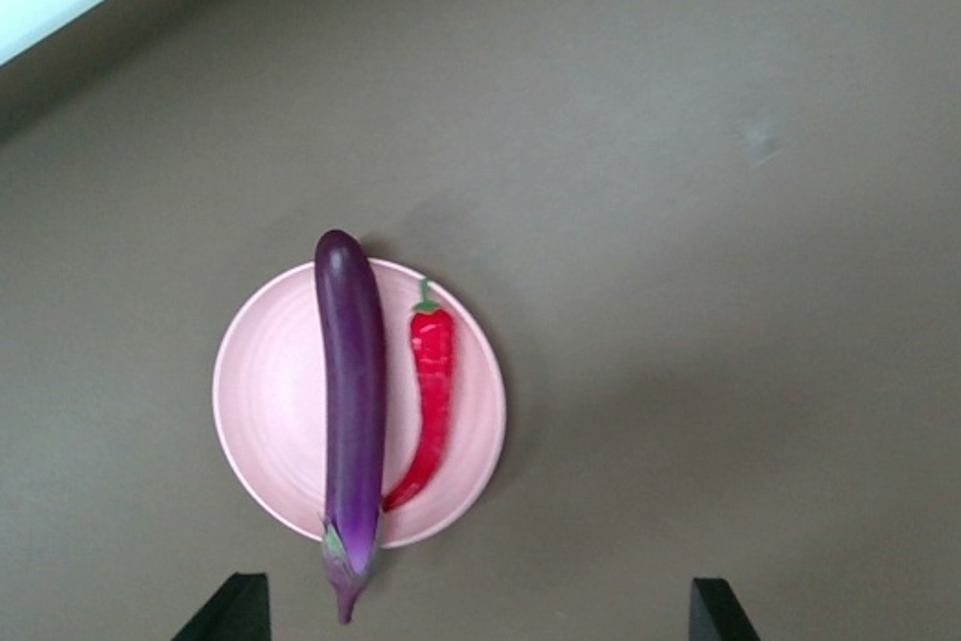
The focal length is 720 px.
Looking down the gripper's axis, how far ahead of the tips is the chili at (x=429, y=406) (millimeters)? Approximately 303 millimeters.
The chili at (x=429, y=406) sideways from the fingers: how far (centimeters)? Left 5 centimeters.
